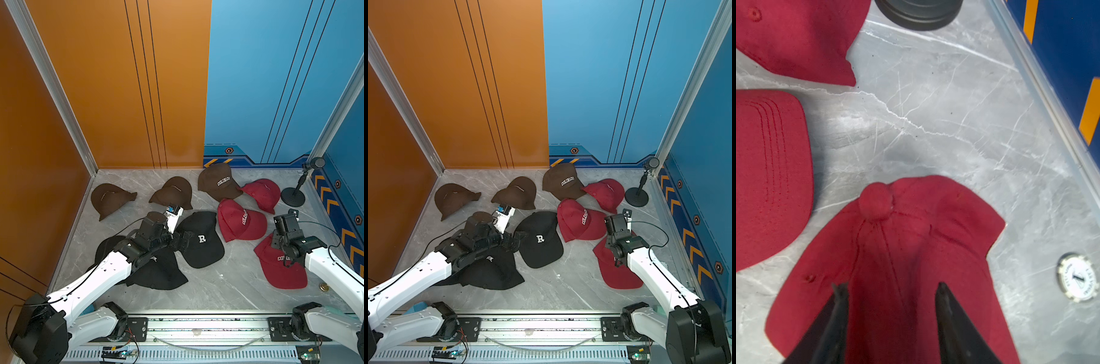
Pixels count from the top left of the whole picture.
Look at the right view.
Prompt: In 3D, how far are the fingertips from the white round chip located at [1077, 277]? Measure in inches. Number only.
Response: 8.1

